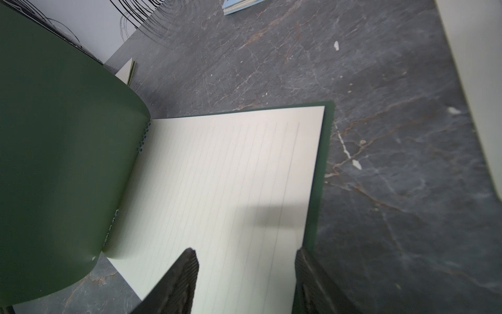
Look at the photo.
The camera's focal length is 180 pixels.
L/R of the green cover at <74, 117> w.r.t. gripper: left
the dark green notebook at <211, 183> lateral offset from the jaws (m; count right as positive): -0.033
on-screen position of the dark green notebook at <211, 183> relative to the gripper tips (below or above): above
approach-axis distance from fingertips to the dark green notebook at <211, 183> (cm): 7.2
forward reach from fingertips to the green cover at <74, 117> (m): 0.100
